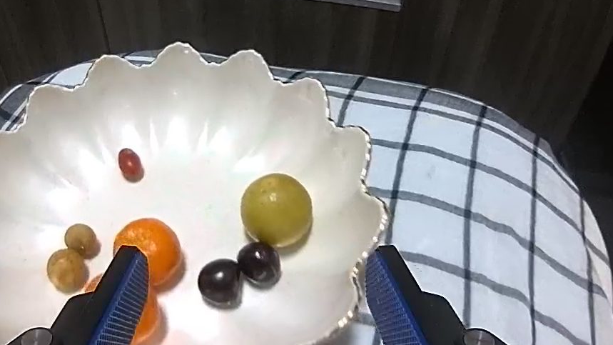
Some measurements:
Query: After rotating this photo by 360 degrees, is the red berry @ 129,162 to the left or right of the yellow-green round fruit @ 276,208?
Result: left
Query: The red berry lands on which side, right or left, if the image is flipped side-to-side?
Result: right
